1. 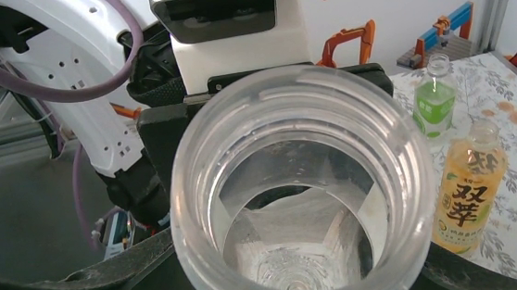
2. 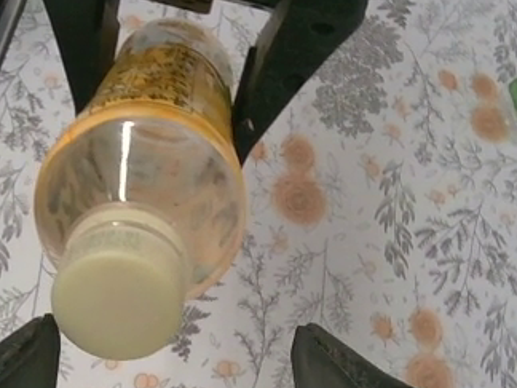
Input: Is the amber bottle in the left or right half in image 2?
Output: left
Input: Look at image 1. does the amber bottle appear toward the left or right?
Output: right
